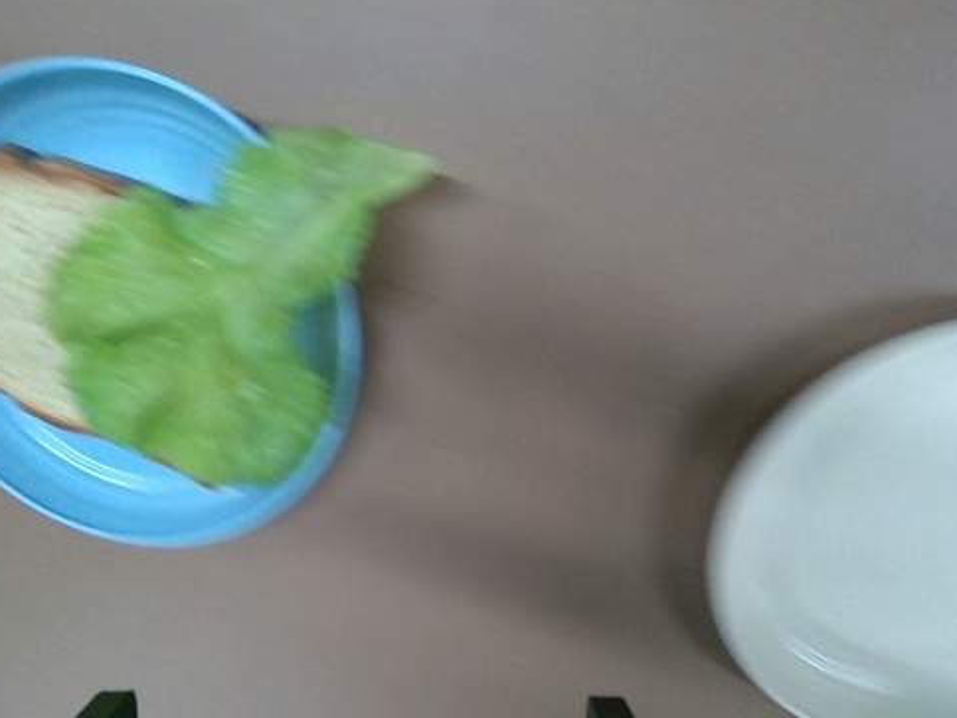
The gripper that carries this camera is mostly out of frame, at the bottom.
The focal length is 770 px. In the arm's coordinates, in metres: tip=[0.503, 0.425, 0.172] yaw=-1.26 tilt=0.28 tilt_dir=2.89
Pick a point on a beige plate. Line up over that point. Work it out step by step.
Beige plate: pixel (898, 533)
Spot straight below the gripper: (452, 433)
Error right in the picture: about 0.184 m
Error up in the picture: about -0.035 m
Picture right, in the arm's axes = (cos(yaw), sin(yaw)) = (cos(-1.26), sin(-1.26)) = (0.306, -0.952)
Picture up, in the arm's axes = (-sin(yaw), cos(yaw)) = (0.952, 0.306)
Move = error right * picture right + error up * picture up = 0.184 * (0.306, -0.952) + (-0.035) * (0.952, 0.306) = (0.023, -0.186) m
Target = tip + move = (0.503, 0.425) + (0.023, -0.186) = (0.526, 0.239) m
Distance to move = sqrt(0.023^2 + (-0.186)^2) = 0.187 m
Already lined up (within 0.02 m)? 0.187 >= 0.02, so no
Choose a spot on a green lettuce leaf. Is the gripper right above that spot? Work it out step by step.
Green lettuce leaf: pixel (208, 315)
Spot straight below the gripper: (452, 433)
Error right in the picture: about -0.082 m
Error up in the picture: about 0.060 m
Picture right, in the arm's axes = (cos(yaw), sin(yaw)) = (cos(-1.26), sin(-1.26)) = (0.306, -0.952)
Picture up, in the arm's axes = (-sin(yaw), cos(yaw)) = (0.952, 0.306)
Move = error right * picture right + error up * picture up = -0.082 * (0.306, -0.952) + 0.060 * (0.952, 0.306) = (0.032, 0.096) m
Target = tip + move = (0.503, 0.425) + (0.032, 0.096) = (0.535, 0.521) m
Distance to move = sqrt(0.032^2 + 0.096^2) = 0.101 m
Lined up (within 0.02 m)? 0.101 >= 0.02, so no
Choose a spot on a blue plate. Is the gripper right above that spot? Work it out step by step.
Blue plate: pixel (121, 117)
Spot straight below the gripper: (452, 433)
Error right in the picture: about -0.128 m
Error up in the picture: about 0.127 m
Picture right, in the arm's axes = (cos(yaw), sin(yaw)) = (cos(-1.26), sin(-1.26)) = (0.306, -0.952)
Picture up, in the arm's axes = (-sin(yaw), cos(yaw)) = (0.952, 0.306)
Move = error right * picture right + error up * picture up = -0.128 * (0.306, -0.952) + 0.127 * (0.952, 0.306) = (0.082, 0.161) m
Target = tip + move = (0.503, 0.425) + (0.082, 0.161) = (0.585, 0.586) m
Distance to move = sqrt(0.082^2 + 0.161^2) = 0.181 m
Lined up (within 0.02 m)? 0.181 >= 0.02, so no
